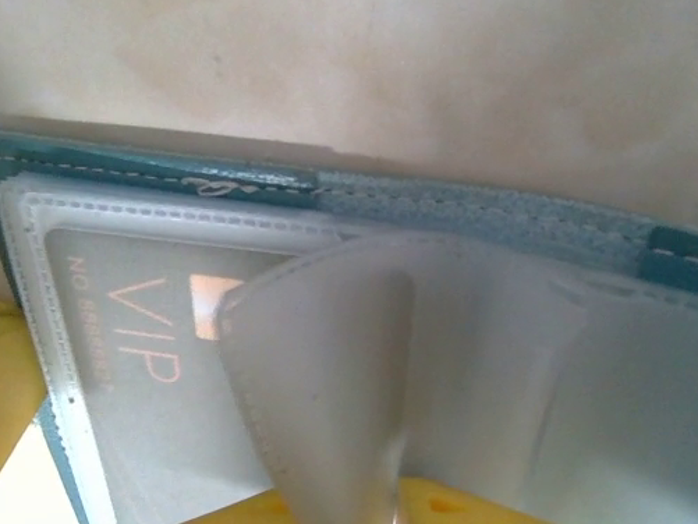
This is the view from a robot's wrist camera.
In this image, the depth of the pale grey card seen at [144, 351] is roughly nine centimetres.
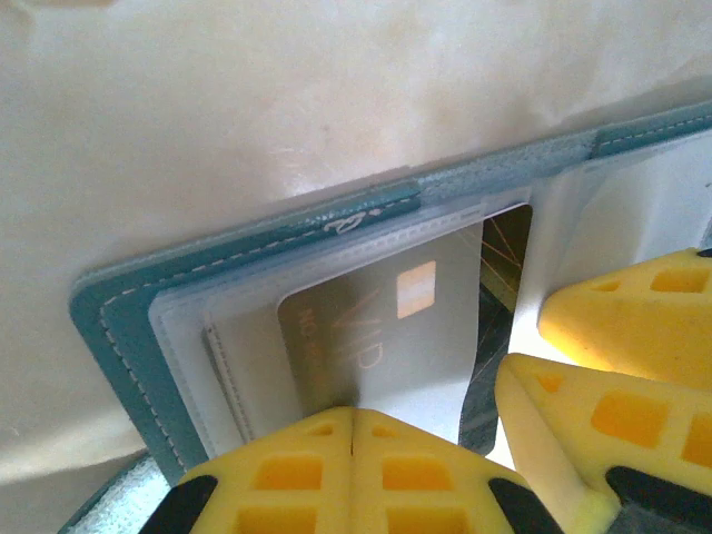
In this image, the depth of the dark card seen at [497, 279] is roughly ten centimetres.
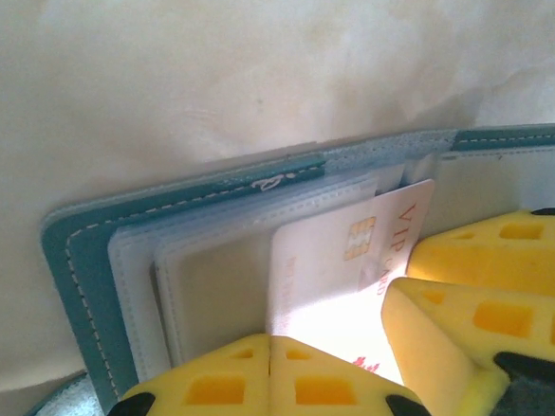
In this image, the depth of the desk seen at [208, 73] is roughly seven centimetres.
